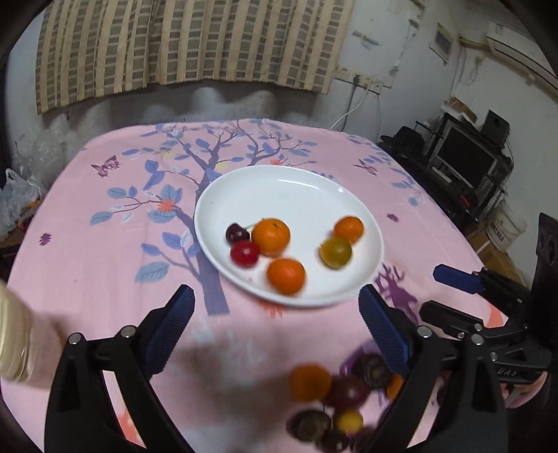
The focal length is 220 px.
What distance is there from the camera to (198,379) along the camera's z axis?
0.14 meters

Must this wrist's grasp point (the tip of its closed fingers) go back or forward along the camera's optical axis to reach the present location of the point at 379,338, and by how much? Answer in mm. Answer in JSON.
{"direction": "back", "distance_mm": 49}

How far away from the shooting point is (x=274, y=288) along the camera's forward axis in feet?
0.66

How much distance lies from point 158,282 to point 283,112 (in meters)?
0.99

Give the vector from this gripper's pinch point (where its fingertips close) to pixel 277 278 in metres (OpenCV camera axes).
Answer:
(0.002, 0.010, 0.065)

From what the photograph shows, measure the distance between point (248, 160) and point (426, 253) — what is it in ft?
1.23

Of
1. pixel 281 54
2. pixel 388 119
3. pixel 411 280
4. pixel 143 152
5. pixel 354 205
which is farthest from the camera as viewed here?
pixel 388 119

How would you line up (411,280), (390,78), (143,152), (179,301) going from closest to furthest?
(179,301)
(411,280)
(143,152)
(390,78)

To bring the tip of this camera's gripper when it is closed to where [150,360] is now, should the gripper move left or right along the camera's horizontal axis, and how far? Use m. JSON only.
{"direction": "left", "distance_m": 0.047}

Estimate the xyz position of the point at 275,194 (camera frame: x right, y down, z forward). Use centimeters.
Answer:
(-0.1, -5.5, 33.8)

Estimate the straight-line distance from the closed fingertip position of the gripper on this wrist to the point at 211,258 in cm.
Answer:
9.5

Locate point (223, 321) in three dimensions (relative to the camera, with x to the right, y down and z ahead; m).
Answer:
(-0.051, 0.089, 0.190)

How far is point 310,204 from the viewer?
341 millimetres

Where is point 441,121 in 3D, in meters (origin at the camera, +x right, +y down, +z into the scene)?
(1.165, -0.762, 1.030)

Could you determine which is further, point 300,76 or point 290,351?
point 300,76

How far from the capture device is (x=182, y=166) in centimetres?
34.3

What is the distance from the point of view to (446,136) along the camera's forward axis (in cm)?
104.0

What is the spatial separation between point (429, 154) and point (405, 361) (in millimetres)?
1660

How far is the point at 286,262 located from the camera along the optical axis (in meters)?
0.20

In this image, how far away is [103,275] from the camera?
182 millimetres

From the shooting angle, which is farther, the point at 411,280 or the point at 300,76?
the point at 300,76

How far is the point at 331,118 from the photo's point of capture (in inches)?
40.72

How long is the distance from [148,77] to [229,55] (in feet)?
1.04

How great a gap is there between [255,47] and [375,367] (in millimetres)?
990

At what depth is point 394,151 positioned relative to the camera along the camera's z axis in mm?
1083

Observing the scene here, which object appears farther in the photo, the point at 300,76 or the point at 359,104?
the point at 359,104

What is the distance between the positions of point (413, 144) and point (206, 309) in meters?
1.29
